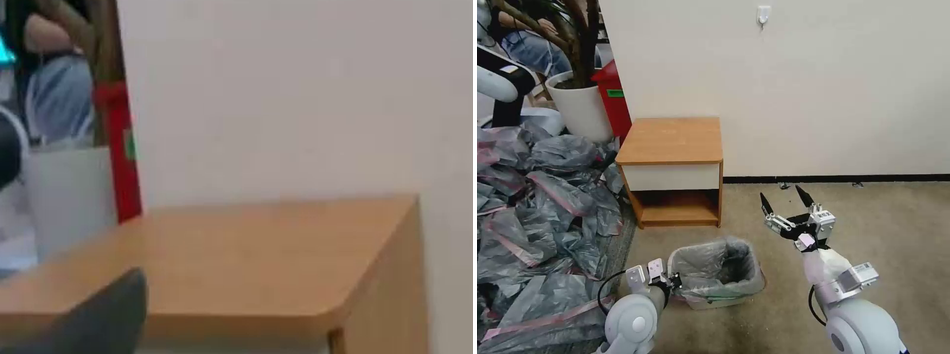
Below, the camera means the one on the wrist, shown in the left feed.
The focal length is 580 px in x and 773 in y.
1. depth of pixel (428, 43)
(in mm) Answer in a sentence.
From the lens, pixel (428, 43) is about 703 mm away.
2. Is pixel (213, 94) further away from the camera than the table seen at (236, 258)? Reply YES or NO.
YES
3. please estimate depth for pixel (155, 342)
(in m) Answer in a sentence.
In camera coordinates, pixel (155, 342) has a depth of 0.514 m.
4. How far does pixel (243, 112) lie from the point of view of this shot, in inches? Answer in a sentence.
Looking through the camera, pixel (243, 112) is about 32.9 in away.
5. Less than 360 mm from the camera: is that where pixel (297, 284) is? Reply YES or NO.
NO
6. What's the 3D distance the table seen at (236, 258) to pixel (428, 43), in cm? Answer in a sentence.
Pixel (428, 43) lies at a distance from the table seen at (236, 258) of about 32.0 cm.
